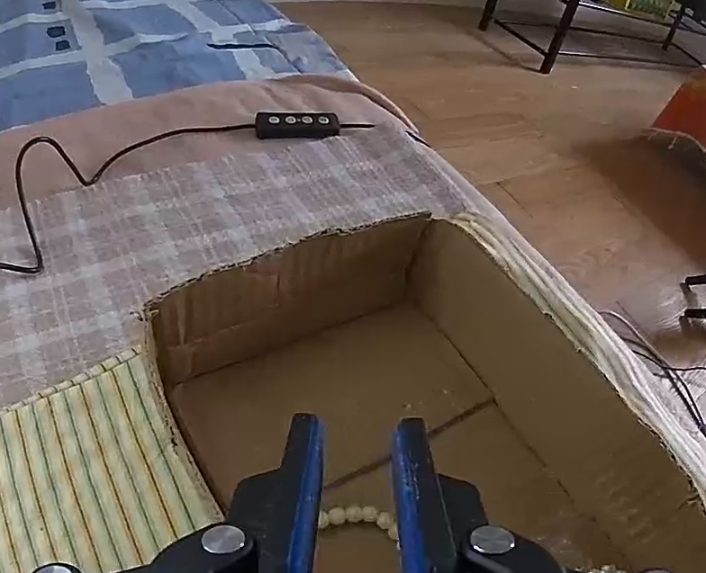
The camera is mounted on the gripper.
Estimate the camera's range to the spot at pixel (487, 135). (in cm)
about 118.4 cm
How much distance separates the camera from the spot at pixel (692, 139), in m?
about 1.282 m
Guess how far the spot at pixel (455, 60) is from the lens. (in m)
about 1.456 m
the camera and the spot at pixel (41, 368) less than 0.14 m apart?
no
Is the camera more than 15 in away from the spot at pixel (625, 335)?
yes
